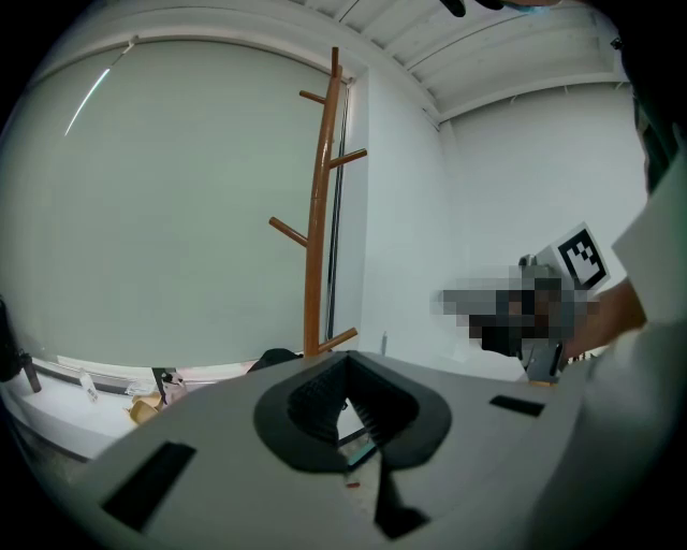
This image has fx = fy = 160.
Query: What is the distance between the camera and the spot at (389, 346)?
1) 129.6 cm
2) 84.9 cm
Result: 2
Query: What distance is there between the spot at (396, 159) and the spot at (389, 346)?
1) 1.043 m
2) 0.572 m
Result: 1
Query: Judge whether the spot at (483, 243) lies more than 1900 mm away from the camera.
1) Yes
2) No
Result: 2
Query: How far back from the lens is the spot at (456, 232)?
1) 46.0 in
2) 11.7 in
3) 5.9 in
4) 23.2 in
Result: 1
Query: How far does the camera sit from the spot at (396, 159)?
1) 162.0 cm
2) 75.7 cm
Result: 2
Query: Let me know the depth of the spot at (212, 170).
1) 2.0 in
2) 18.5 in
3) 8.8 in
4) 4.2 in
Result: 2
